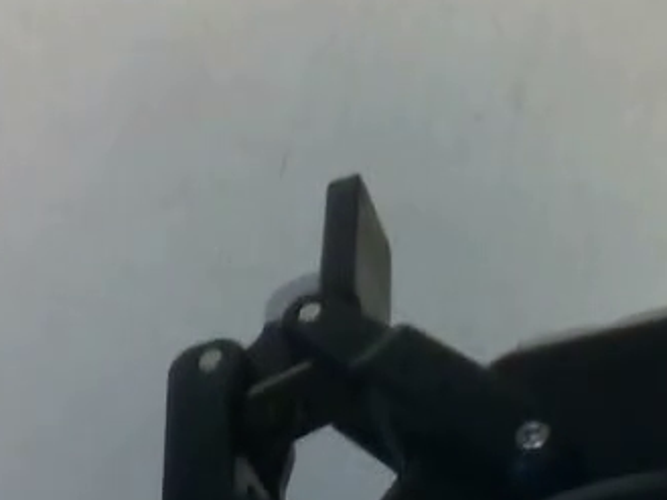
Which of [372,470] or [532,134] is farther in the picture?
[372,470]

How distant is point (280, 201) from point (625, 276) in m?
0.147

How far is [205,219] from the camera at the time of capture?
52.6 centimetres

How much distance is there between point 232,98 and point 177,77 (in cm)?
2.3

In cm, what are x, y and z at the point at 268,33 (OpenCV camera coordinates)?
(-2.5, -8.3, 48.3)

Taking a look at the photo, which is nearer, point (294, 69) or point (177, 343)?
point (294, 69)

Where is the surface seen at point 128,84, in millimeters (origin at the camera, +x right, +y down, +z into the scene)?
(-81, -66, 503)

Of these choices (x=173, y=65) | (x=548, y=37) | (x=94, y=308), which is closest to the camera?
(x=548, y=37)

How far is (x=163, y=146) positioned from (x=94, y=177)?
1.36 inches

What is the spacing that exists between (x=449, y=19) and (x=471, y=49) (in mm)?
14

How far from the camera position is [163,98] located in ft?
1.652

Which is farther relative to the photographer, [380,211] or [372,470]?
[372,470]

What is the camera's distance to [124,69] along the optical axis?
0.501 metres

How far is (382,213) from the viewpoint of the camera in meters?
0.511

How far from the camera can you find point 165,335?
0.557m

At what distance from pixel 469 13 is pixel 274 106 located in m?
0.087

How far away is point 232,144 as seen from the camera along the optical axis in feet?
1.667

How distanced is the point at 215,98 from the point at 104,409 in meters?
0.170

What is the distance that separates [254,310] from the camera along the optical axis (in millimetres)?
544

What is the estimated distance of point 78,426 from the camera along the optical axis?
590 mm

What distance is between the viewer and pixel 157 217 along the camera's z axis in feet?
1.739

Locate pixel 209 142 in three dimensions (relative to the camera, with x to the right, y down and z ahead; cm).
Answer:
(-5.0, -4.3, 51.0)

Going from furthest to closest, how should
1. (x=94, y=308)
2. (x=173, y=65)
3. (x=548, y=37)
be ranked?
(x=94, y=308)
(x=173, y=65)
(x=548, y=37)
